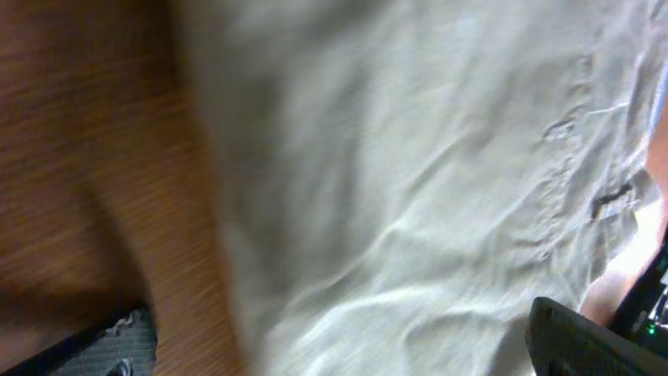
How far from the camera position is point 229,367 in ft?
0.397

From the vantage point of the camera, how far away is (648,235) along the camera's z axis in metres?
0.484

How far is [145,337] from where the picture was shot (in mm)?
94

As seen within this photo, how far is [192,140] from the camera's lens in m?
0.094

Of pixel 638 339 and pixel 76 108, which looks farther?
pixel 638 339

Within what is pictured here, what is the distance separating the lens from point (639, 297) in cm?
52.4

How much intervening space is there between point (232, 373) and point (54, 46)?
10.0 cm

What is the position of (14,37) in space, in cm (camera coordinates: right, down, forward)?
(-5.7, -2.7, 6.9)

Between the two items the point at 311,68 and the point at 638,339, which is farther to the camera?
the point at 638,339

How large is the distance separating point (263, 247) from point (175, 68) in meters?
0.053

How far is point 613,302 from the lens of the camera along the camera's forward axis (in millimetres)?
470

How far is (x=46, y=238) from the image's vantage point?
0.081m

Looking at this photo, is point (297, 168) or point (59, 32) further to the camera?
point (297, 168)

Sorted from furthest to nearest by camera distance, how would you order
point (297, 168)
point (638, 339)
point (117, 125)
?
point (638, 339) → point (297, 168) → point (117, 125)

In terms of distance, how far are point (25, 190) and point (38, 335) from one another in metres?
0.033

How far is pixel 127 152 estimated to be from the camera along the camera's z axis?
0.086m

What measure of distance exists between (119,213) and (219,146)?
0.027 metres

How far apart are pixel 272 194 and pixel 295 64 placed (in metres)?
0.035

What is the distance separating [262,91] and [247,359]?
84 mm

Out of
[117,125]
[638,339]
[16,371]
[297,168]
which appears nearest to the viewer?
[16,371]

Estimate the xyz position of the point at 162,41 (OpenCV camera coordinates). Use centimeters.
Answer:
(-3.7, -3.2, 8.4)

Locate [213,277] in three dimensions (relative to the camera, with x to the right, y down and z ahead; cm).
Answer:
(-3.3, 2.5, 10.9)

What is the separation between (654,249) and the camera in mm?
546
